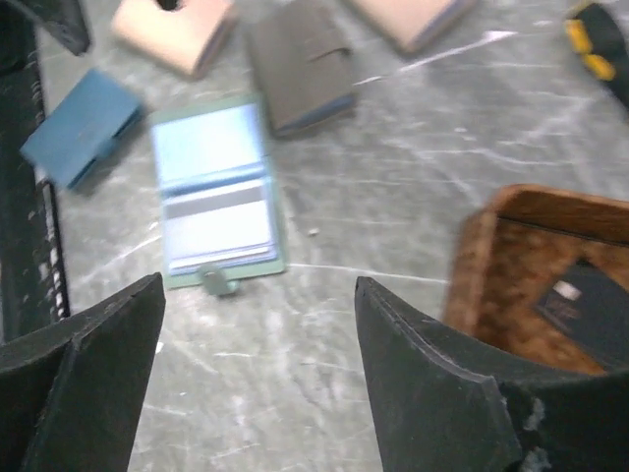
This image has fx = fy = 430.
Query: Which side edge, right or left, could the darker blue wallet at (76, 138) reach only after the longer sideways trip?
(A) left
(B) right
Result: (B) right
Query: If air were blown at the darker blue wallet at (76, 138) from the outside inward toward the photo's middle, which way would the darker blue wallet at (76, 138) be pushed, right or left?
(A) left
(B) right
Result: (B) right
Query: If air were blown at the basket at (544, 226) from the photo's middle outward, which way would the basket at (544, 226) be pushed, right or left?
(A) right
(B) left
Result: (A) right
